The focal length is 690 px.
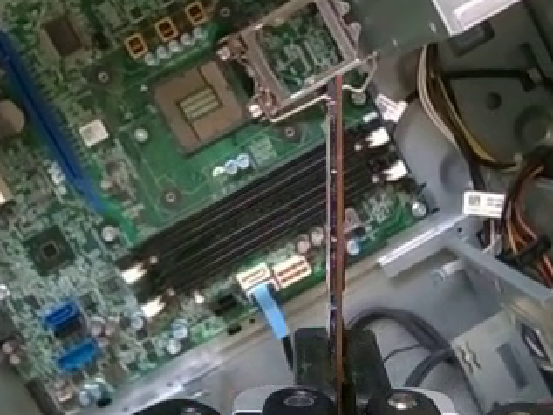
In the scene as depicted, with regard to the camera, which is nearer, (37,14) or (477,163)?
(37,14)

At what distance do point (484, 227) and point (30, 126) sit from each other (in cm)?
25.8

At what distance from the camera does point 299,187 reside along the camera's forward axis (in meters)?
0.379

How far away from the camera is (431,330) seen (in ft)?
1.338

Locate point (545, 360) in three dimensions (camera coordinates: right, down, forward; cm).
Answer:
(14.0, 7.9, 36.5)

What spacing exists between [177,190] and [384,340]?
150mm

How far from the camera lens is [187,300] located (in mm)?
389

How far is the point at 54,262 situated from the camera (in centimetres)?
38.2

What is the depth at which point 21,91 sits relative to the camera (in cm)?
36.1

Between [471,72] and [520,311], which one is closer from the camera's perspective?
[520,311]

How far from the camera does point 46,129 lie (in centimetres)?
36.1

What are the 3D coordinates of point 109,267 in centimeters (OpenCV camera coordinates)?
(-9.2, 3.2, 38.5)

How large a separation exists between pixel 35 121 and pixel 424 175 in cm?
21.9

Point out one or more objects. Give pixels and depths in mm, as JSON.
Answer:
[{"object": "motherboard", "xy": [95, 115], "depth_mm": 372}]

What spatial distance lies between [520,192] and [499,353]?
0.274 ft

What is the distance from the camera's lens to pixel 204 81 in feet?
1.216

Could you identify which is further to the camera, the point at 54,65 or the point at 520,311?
the point at 54,65

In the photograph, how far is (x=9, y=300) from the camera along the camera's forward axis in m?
0.383
